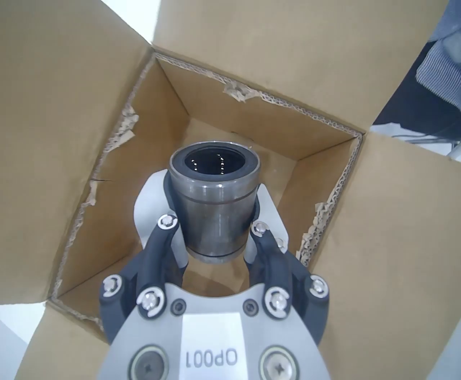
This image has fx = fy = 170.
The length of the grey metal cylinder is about 8.1 cm.
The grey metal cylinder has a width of 5.1 cm.
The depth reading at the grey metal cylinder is 9.1 cm.
